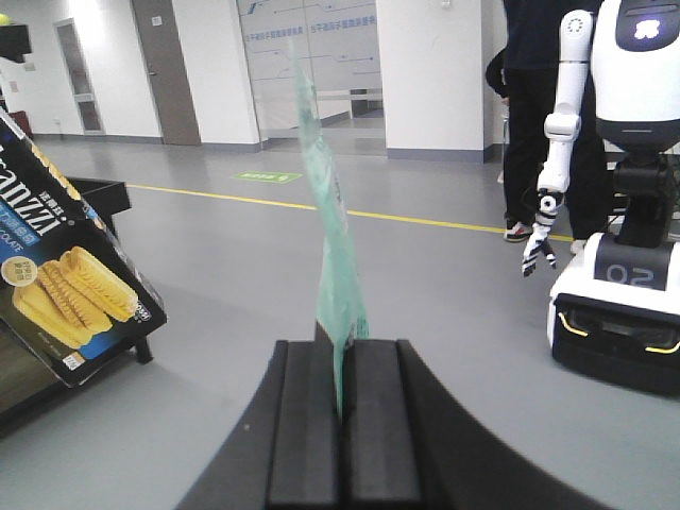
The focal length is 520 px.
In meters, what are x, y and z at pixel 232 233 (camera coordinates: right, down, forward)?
(-0.706, -0.024, 3.433)

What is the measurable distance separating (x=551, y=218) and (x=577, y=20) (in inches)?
23.37

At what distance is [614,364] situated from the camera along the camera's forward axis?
5.202 ft

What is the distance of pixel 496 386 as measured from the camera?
1680 millimetres

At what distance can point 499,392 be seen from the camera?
5.398 ft

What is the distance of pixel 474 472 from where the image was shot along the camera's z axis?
0.07 meters

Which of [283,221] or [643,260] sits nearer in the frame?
[643,260]

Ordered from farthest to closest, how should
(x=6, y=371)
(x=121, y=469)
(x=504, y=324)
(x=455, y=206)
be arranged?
(x=455, y=206)
(x=504, y=324)
(x=6, y=371)
(x=121, y=469)

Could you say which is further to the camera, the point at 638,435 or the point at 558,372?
the point at 558,372

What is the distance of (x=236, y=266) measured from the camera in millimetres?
2892

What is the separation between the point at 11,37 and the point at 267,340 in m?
1.41

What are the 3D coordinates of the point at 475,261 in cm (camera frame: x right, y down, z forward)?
(66.4, 12.3, 257.2)

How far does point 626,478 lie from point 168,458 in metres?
1.24

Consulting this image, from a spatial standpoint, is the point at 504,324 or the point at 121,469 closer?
the point at 121,469

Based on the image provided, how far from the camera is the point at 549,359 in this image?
5.823 ft

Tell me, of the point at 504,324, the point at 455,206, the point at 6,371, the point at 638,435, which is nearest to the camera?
the point at 638,435

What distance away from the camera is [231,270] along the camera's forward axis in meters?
2.85

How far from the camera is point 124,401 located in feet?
6.07

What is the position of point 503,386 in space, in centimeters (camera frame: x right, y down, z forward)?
(51.8, 47.6, 167.6)

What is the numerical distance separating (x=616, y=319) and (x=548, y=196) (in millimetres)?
426

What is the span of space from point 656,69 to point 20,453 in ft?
7.06

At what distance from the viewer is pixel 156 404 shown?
1816 mm

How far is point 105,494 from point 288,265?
1.52 meters
